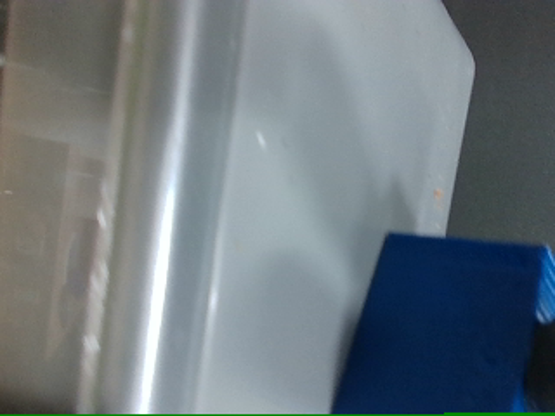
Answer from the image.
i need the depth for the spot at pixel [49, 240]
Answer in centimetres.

About 6.8 centimetres.

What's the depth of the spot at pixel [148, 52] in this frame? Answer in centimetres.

Roughly 6.5 centimetres.

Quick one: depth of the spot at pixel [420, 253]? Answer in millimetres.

134 millimetres, roughly.

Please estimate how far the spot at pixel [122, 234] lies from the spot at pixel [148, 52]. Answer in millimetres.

Roughly 23 millimetres in a straight line.

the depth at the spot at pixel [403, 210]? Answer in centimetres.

I'd estimate 15.7 centimetres.

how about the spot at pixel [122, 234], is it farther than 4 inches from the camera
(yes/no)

No.

